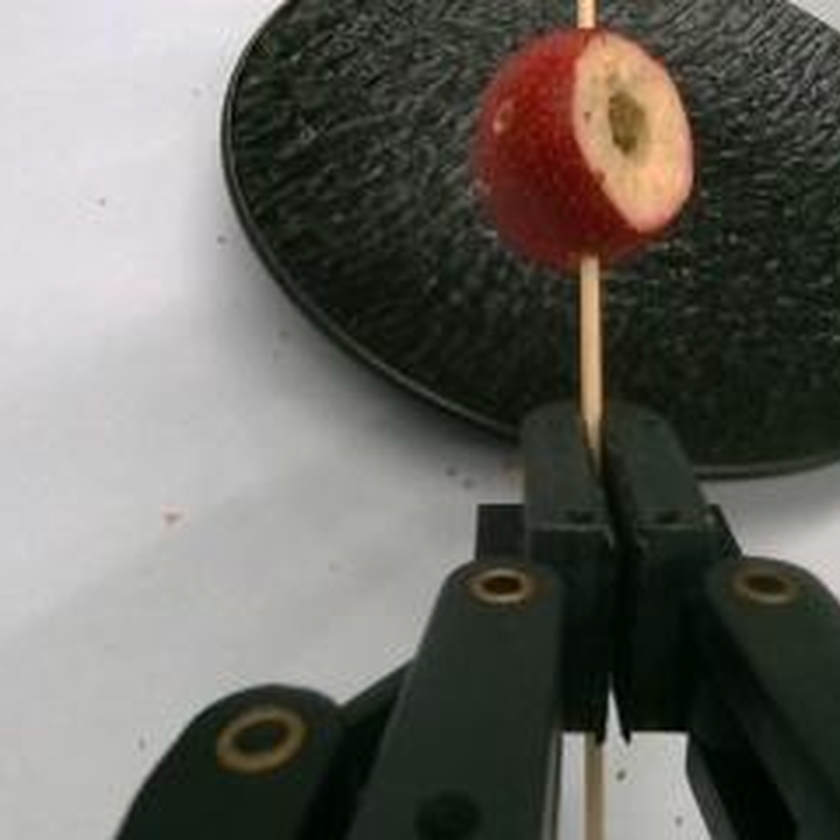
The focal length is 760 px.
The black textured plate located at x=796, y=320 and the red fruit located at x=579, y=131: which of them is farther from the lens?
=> black textured plate
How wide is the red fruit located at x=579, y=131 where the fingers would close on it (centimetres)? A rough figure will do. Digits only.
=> 3
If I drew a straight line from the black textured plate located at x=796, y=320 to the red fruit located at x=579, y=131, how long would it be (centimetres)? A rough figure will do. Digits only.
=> 12
